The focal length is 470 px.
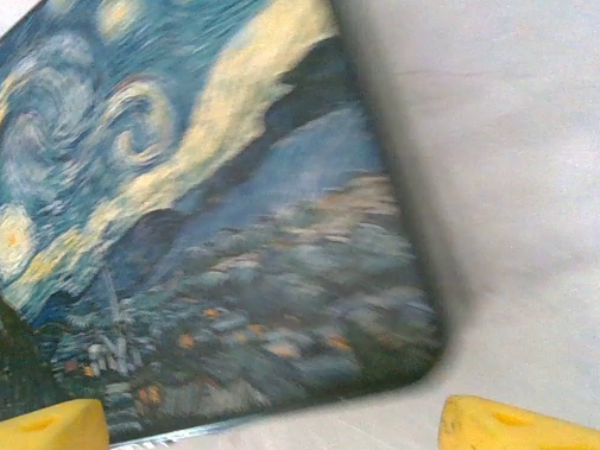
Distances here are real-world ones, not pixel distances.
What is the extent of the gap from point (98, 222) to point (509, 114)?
0.162m

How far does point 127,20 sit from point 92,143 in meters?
0.045

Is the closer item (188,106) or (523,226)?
(188,106)

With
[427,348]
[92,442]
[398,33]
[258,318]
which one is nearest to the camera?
[92,442]

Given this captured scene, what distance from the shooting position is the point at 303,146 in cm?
13.1

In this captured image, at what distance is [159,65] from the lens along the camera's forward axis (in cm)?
15.5

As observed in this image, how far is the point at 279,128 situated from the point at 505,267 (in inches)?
4.31

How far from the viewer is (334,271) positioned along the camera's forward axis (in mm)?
125

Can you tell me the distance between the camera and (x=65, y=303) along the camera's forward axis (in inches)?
6.68

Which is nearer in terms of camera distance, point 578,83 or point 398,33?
point 578,83

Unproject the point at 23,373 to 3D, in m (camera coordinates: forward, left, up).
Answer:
(0.178, 0.112, -0.060)

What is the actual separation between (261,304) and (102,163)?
0.269ft

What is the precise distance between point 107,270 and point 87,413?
0.086m

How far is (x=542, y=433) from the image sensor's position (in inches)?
2.92

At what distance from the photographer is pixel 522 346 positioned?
18.2 centimetres

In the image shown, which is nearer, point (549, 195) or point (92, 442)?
point (92, 442)

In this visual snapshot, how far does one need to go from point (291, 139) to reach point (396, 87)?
0.315ft

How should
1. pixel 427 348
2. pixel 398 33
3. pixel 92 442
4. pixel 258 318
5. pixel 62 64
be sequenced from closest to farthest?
pixel 92 442 < pixel 427 348 < pixel 258 318 < pixel 62 64 < pixel 398 33

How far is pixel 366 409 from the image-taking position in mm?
205

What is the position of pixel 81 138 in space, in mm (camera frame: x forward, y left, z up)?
(171, 82, 33)

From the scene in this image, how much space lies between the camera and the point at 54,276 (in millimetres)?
173

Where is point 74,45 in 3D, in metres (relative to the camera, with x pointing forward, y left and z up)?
(0.175, 0.087, 0.069)

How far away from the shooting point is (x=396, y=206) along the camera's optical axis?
0.119 metres
